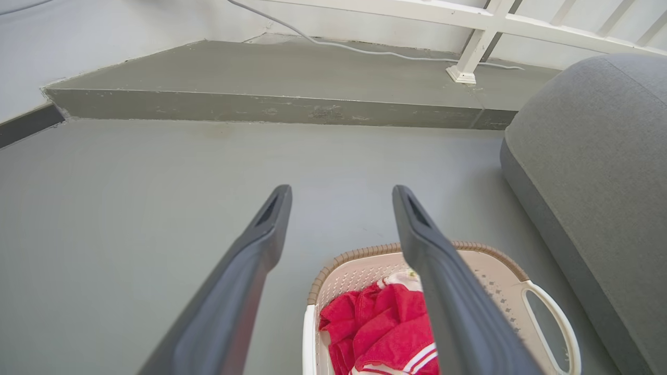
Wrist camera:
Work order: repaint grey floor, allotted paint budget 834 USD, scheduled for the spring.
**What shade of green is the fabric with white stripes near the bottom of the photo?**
It is red, not green.

**How far back from the lens is the spot at pixel (525, 127)?**
0.477 m

**How far into the scene is the low grey step at pixel (260, 107), counting from the camera?**
0.562 m

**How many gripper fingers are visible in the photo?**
Two fingers

**What depth would a depth sensor at the camera report for the spot at pixel (349, 68)?**
0.671 m

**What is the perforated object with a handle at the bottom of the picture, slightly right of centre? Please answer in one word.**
Basket

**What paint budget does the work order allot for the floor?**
834 USD

**i need the depth for the spot at pixel (68, 347)**
0.294 m

